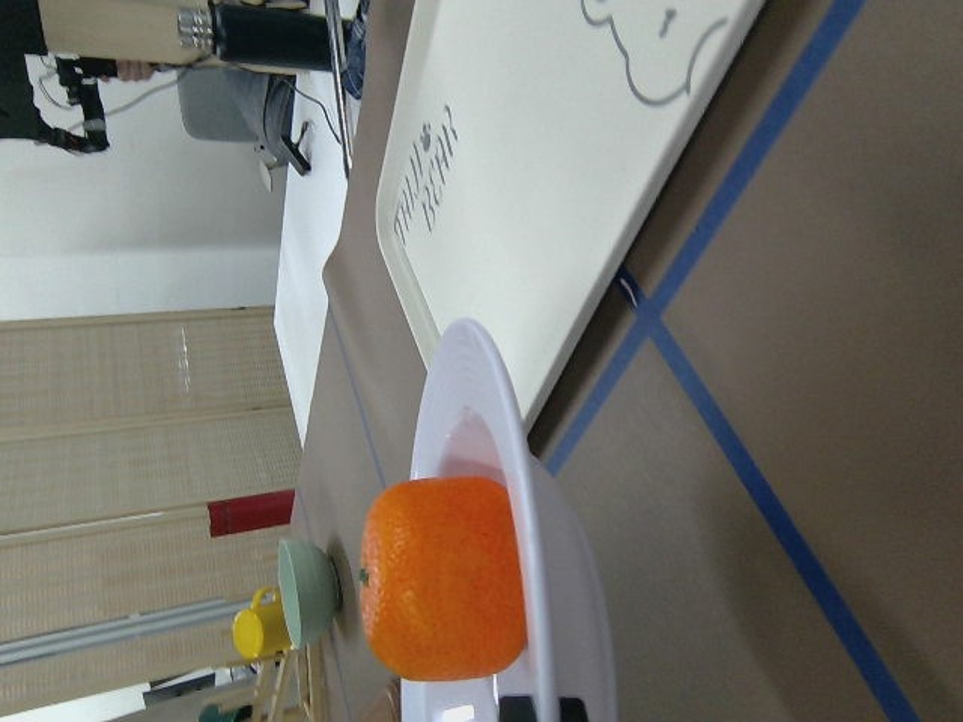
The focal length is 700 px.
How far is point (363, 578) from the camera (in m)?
0.205
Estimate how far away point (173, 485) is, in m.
2.060
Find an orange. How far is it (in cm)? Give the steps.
Location: (443, 602)
Edge pixels: (430, 480), (448, 678)
Apparent size = sqrt((448 - 430)^2 + (678 - 480)^2) = 199 px
True size ≈ 5.4 cm
Distance from the camera = focal length * true size / apparent size = 700 * 5.4 / 199 = 19.0 cm
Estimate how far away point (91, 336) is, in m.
2.275
